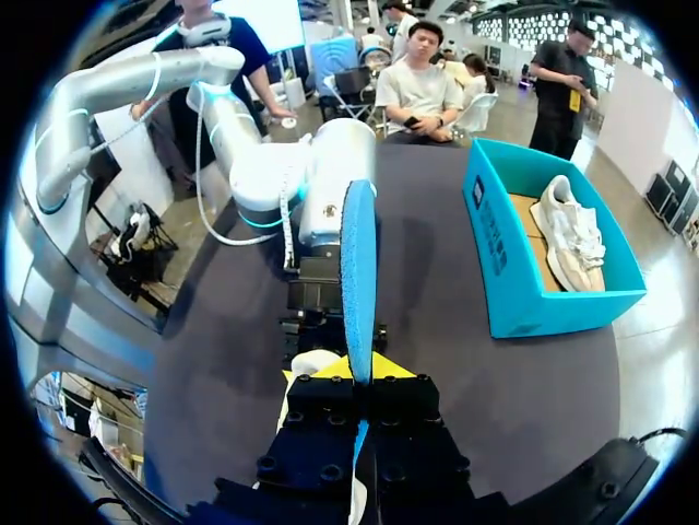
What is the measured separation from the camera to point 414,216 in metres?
0.460

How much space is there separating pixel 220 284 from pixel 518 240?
1.718ft

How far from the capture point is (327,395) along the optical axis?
0.077 meters

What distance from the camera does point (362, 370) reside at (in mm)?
88

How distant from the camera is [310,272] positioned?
25.2 cm

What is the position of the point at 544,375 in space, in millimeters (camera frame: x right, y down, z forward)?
(284, 169, 252)

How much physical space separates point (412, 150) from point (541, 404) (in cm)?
70.8

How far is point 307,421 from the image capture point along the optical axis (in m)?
0.067

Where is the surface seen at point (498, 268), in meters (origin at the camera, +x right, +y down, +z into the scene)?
(0.199, -0.001, 0.302)

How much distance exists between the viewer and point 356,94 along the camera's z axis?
1.891m

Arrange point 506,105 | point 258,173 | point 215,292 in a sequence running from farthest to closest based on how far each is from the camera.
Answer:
point 506,105 > point 215,292 > point 258,173

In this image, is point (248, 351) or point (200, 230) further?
point (200, 230)

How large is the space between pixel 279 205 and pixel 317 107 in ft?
14.153

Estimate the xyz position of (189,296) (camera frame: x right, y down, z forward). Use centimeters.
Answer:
(-38.9, 6.2, 39.8)

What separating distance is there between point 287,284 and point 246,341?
126 mm

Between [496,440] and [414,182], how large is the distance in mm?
555

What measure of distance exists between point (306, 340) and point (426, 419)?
0.761ft

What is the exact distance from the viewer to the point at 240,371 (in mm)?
307

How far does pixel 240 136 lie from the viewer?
0.998ft

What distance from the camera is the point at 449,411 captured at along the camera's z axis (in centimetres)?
25.4

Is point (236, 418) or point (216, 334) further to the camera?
point (216, 334)

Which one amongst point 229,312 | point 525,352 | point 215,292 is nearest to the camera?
point 525,352
